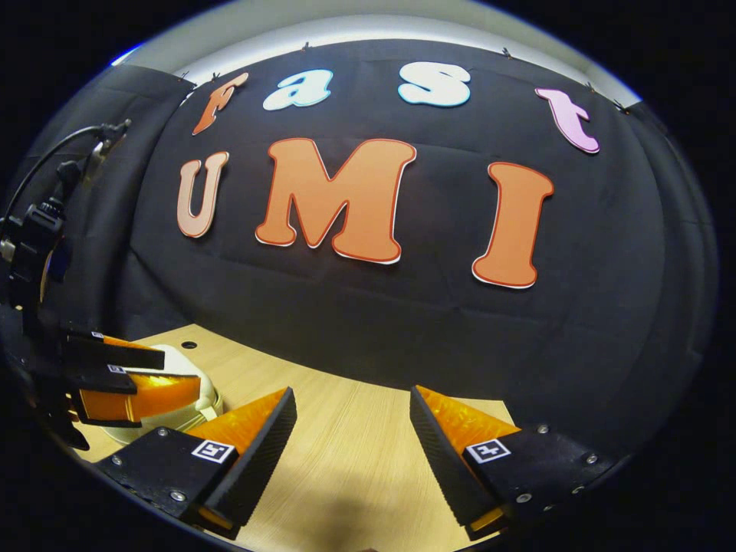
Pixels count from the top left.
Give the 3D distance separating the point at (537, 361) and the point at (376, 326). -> 43.7 cm
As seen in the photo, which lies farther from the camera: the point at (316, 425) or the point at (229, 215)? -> the point at (229, 215)
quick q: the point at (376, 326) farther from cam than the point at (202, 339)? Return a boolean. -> false
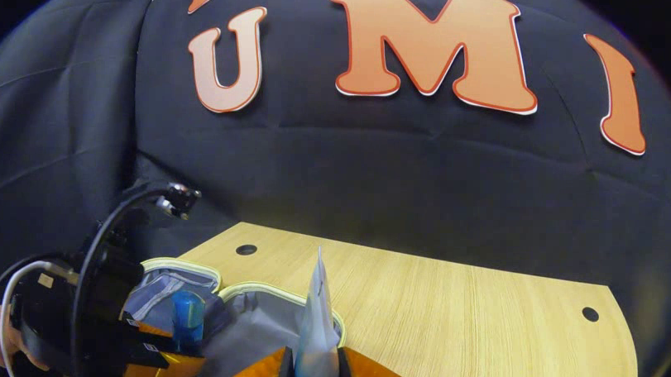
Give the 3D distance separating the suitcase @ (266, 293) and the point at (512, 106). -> 55.2 cm
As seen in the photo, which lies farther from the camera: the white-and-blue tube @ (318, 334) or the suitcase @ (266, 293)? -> the suitcase
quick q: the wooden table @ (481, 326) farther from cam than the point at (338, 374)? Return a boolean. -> true
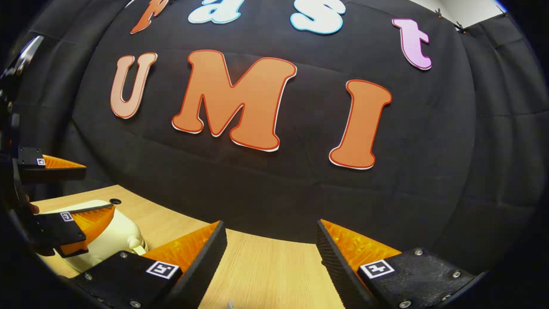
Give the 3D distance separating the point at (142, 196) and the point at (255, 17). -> 95.2 cm
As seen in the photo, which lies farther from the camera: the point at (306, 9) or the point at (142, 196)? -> the point at (142, 196)
